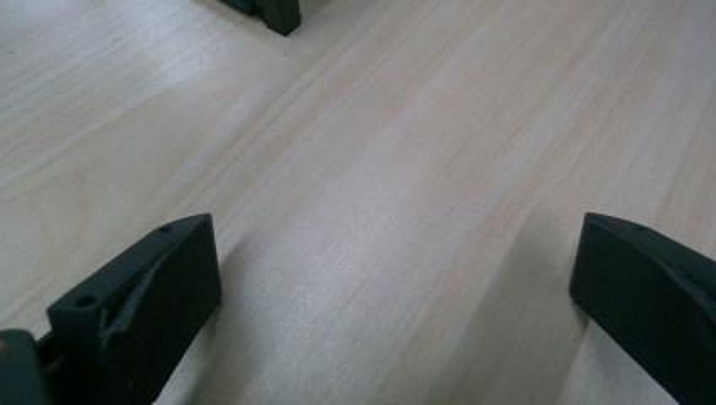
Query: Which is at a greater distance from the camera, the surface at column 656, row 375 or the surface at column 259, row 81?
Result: The surface at column 259, row 81 is further.
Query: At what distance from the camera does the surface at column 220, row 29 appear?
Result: It's about 18.1cm away.
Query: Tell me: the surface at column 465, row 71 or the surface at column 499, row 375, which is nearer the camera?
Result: Going with the surface at column 499, row 375.
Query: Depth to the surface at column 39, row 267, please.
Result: Roughly 13.2cm.
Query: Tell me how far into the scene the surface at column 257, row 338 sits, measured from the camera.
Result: About 12.0cm from the camera.
